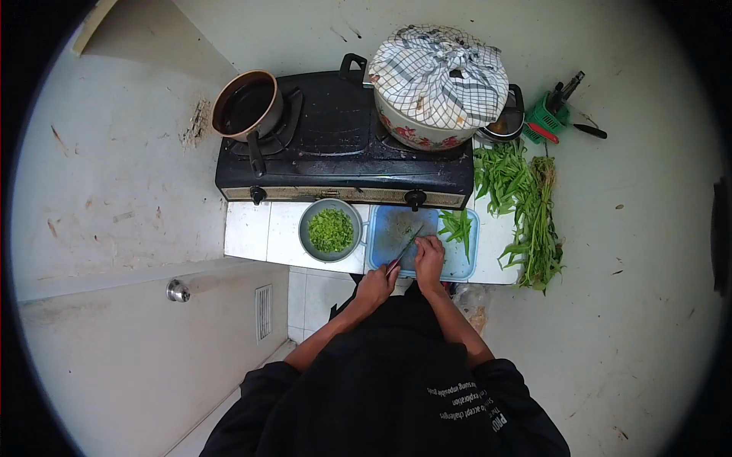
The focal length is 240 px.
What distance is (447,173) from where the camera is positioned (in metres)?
0.522

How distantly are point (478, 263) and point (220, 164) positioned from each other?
809mm

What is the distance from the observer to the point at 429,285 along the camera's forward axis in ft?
1.724

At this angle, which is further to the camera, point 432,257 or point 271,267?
point 271,267

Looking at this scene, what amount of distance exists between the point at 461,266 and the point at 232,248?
0.715m

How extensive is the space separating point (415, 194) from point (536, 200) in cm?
39.9

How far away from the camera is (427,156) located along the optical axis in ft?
1.714

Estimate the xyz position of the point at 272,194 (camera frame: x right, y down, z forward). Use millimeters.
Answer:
(-271, -116, 594)

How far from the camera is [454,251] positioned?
0.634 m

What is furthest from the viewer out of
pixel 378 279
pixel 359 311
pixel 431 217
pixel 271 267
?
pixel 271 267

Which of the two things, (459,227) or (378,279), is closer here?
(378,279)

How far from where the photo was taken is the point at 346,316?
1.582ft

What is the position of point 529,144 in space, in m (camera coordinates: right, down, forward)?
(0.553, -0.325, 0.638)

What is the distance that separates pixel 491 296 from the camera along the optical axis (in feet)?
3.227

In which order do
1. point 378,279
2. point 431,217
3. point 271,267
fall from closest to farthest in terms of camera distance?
point 378,279 → point 431,217 → point 271,267

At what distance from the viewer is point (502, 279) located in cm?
63.4

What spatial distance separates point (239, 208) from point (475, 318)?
3.702 ft

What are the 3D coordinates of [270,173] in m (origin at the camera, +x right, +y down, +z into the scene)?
(-0.257, -0.162, 0.545)

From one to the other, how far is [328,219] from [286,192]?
134mm

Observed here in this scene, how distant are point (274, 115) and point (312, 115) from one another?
99 millimetres

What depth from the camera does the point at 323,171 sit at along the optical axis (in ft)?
1.765

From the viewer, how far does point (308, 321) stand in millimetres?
1514

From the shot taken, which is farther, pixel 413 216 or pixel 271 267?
pixel 271 267
